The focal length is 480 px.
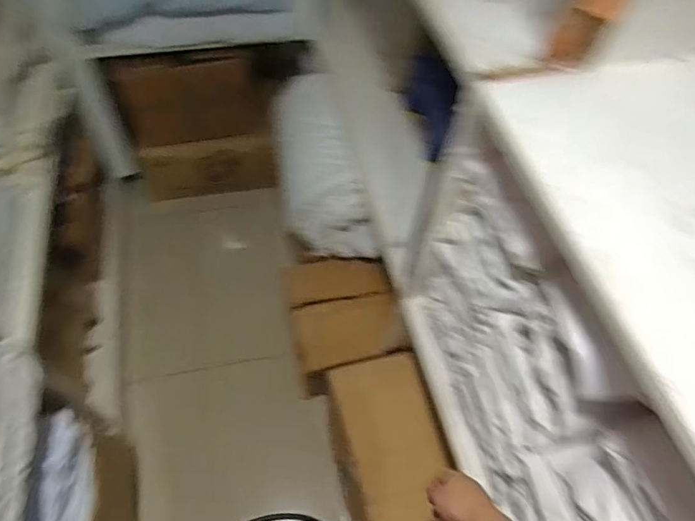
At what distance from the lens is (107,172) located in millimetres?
1627

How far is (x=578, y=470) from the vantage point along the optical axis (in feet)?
1.898

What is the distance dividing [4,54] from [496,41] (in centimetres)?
102.6

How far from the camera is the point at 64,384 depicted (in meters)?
1.160

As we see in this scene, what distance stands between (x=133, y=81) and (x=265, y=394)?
1.008m

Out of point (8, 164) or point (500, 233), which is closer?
point (500, 233)

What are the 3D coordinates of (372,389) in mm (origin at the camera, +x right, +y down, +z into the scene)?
(52, 281, 1048)

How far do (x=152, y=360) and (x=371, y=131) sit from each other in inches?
35.34

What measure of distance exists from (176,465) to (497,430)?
0.920 metres

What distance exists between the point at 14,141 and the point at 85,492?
72.5cm

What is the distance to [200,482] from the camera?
124.0cm

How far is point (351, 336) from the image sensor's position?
1.317 metres

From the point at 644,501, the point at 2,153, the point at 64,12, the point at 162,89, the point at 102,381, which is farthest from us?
the point at 162,89

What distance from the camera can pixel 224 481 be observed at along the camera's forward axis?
1.253 metres

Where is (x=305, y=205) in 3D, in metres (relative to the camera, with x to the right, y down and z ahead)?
(-0.105, -0.138, 1.198)

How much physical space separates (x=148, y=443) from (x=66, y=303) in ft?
1.420

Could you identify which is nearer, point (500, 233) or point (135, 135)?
point (500, 233)

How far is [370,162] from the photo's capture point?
124.4 cm

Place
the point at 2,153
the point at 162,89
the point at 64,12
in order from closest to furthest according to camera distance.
the point at 2,153
the point at 64,12
the point at 162,89

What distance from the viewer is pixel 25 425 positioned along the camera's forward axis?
2.381 ft

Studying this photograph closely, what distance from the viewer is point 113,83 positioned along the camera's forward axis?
1408 millimetres

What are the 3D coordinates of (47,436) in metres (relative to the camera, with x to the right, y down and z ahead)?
(-0.553, 0.325, 0.862)

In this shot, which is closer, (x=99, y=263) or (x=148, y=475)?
(x=148, y=475)
